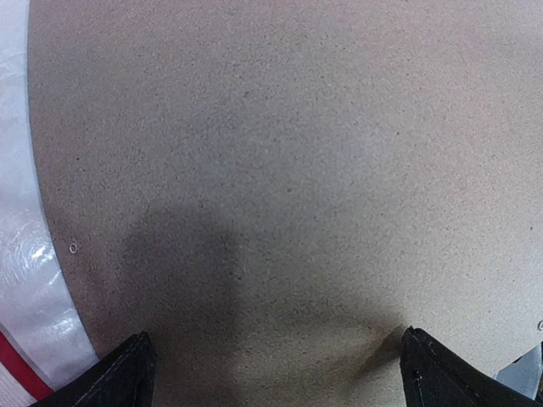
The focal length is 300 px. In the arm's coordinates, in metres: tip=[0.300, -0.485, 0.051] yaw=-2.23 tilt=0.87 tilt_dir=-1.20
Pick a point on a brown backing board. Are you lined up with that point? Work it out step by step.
Brown backing board: at (282, 182)
Where the gripper would land if it went straight down: (266, 348)
Offset right in the picture ≈ -0.002 m
Offset up in the picture ≈ 0.058 m
Picture right, in the arm's axes = (cos(yaw), sin(yaw)) = (cos(-2.23), sin(-2.23)) = (-0.612, -0.790)
Picture up, in the arm's axes = (-sin(yaw), cos(yaw)) = (0.790, -0.612)
Move = offset right * picture right + offset up * picture up = -0.002 * (-0.612, -0.790) + 0.058 * (0.790, -0.612) = (0.047, -0.034) m
Target = tip + move = (0.300, -0.485) + (0.047, -0.034) = (0.347, -0.519) m
Distance to move = sqrt(0.047^2 + (-0.034)^2) = 0.058 m
Lined up (within 0.02 m)? 0.058 >= 0.02, so no
